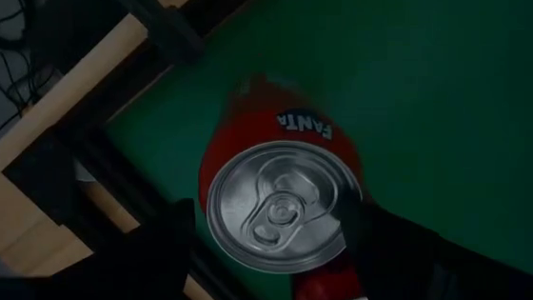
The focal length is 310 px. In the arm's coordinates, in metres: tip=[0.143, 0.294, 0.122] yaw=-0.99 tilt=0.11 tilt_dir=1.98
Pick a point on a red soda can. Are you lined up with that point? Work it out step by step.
Red soda can: at (280, 164)
Where the gripper would land: (265, 212)
Gap right in the picture ≈ 0.004 m
Gap up in the picture ≈ 0.018 m
Picture right, in the arm's axes = (cos(yaw), sin(yaw)) = (cos(-0.99), sin(-0.99)) = (0.549, -0.836)
Picture up, in the arm's axes = (-sin(yaw), cos(yaw)) = (0.836, 0.549)
Move = gap right × picture right + gap up × picture up = 0.004 × (0.549, -0.836) + 0.018 × (0.836, 0.549) = (0.017, 0.007) m
Goal = tip + move = (0.143, 0.294) + (0.017, 0.007) = (0.160, 0.301) m
Length of the move = √(0.017² + 0.007²) = 0.018 m
Lined up (within 0.02 m)? 0.018 < 0.02, so yes
